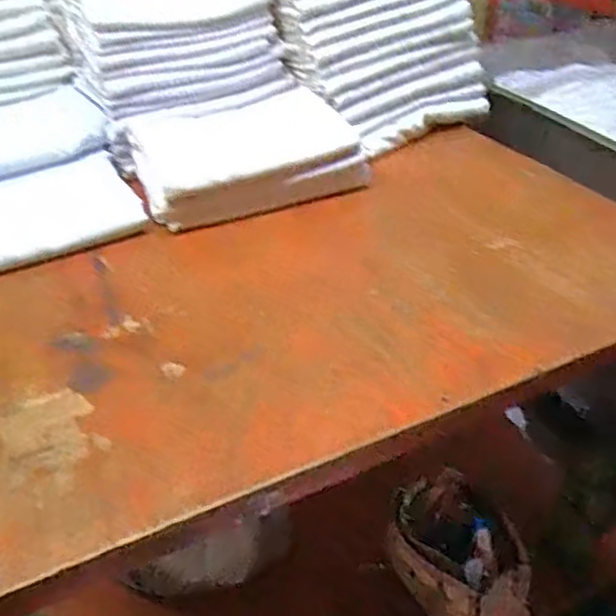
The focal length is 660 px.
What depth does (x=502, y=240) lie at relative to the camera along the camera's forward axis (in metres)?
1.08

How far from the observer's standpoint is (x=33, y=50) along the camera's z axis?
4.254 feet

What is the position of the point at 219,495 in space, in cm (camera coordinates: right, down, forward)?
(-9.5, 20.2, 71.4)

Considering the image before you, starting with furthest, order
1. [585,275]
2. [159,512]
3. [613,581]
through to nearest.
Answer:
[613,581]
[585,275]
[159,512]

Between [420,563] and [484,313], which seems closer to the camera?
[484,313]

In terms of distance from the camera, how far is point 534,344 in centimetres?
86.6

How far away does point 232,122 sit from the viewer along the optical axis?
124.3 centimetres

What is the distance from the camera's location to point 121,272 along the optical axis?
102.9 cm

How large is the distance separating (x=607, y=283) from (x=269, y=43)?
29.84 inches

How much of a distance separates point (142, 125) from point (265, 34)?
298 mm

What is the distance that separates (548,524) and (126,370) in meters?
0.92

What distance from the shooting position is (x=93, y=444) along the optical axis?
759 mm

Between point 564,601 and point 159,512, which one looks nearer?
point 159,512

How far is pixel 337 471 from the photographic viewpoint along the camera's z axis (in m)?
0.74

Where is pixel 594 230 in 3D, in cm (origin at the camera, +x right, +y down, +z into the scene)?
(48.1, -13.0, 110.6)

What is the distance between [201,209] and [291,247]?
18.4 centimetres

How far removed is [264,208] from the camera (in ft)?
3.75

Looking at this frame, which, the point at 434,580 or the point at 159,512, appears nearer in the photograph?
the point at 159,512

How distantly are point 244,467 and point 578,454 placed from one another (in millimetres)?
851

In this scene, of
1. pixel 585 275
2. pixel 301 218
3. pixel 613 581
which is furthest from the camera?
pixel 613 581

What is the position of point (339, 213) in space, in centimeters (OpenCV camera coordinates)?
(5.3, -16.0, 111.3)

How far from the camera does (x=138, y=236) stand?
1.12 metres

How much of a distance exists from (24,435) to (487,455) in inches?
37.78
